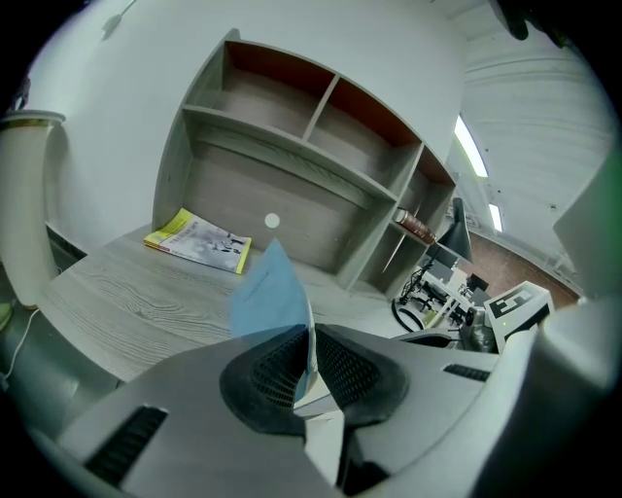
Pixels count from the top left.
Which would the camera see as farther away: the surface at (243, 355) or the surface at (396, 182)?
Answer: The surface at (396, 182).
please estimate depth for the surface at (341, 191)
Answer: 18.6 inches.
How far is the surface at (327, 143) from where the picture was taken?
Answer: 16.3 inches.
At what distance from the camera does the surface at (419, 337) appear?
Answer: 6.1 inches.
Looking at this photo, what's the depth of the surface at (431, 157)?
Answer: 14.5 inches.
